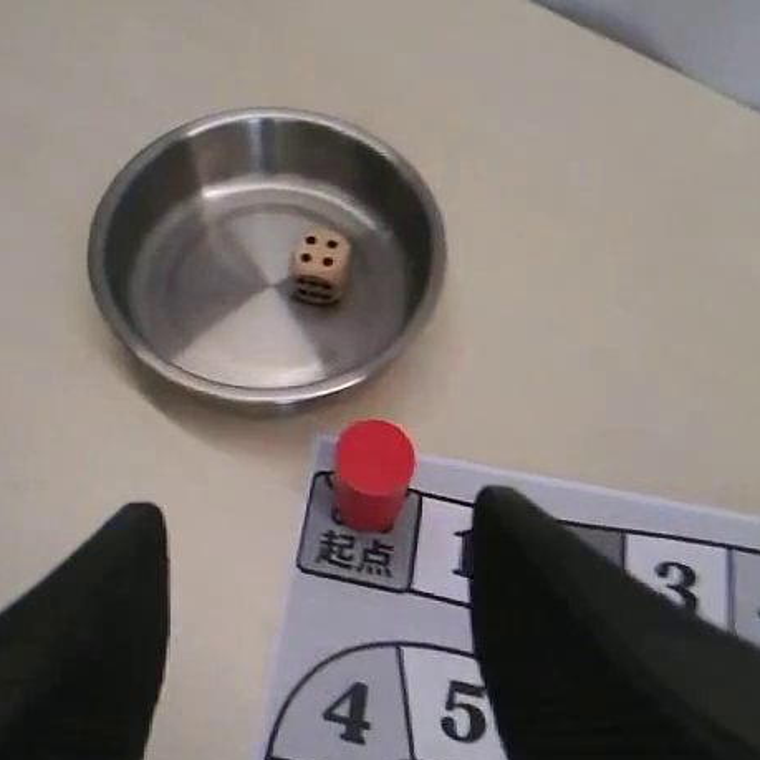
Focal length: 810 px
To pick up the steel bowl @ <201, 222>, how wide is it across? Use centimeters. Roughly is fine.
About 18 centimeters, judging by the image.

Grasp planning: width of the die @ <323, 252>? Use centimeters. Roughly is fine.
3 centimeters, roughly.

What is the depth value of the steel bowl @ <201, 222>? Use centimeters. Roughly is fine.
I'd say 46 centimeters.

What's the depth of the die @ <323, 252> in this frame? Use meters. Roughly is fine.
Its depth is about 0.42 meters.

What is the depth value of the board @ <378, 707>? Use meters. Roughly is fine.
The depth is 0.35 meters.

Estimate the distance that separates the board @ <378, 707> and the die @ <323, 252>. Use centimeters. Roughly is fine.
About 22 centimeters, straight-line.

